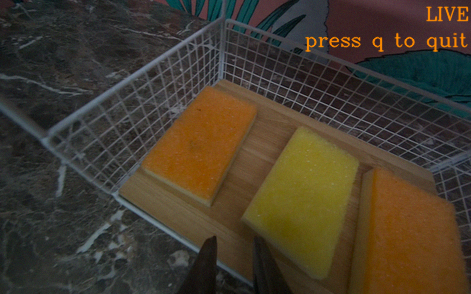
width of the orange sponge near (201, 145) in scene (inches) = 2.7
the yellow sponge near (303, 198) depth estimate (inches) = 5.5
